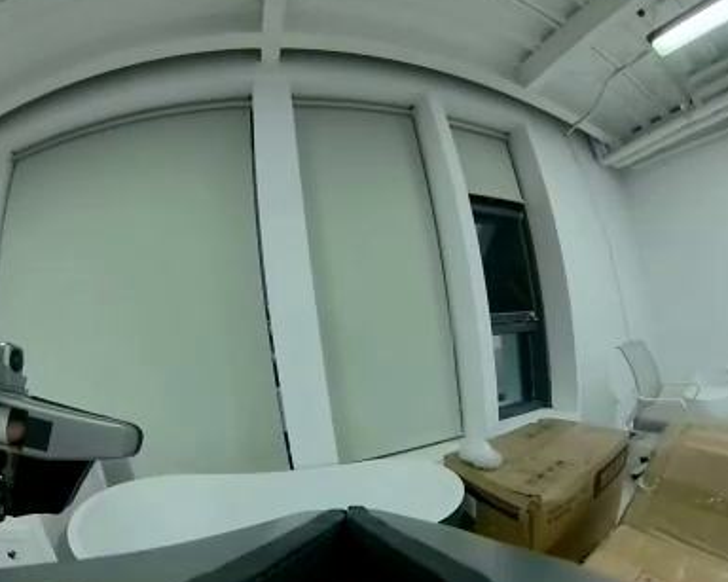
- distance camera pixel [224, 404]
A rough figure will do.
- about 1.17 metres
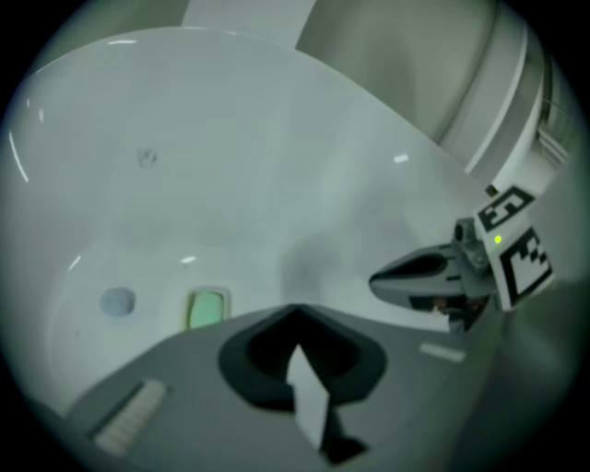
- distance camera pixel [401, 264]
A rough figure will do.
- about 0.13 metres
